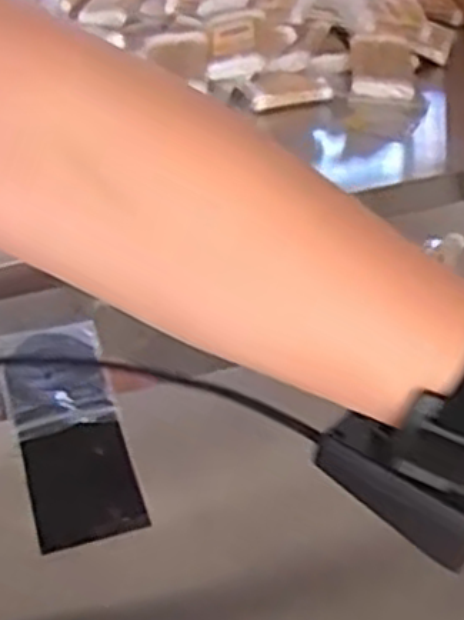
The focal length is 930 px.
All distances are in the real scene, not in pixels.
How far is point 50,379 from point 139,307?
297 mm

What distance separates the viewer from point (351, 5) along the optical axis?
95.7 centimetres

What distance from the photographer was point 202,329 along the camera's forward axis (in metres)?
0.31

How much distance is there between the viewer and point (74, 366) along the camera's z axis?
605mm

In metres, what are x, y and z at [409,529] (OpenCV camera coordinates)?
(0.066, 0.081, 0.336)

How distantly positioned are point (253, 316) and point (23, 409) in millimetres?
319

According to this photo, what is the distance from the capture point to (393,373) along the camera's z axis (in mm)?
287

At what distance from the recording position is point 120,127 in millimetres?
278

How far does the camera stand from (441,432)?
0.29 meters

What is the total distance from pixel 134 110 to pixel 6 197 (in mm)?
45

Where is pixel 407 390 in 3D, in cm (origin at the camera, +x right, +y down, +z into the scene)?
(5.4, 2.5, 28.8)

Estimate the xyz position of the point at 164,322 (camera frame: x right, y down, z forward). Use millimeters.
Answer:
(-22, 5, 313)

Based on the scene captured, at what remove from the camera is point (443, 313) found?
29.2 centimetres

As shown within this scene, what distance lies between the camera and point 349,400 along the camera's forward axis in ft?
0.99

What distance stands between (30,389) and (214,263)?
0.33 meters

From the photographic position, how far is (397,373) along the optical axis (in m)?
0.29
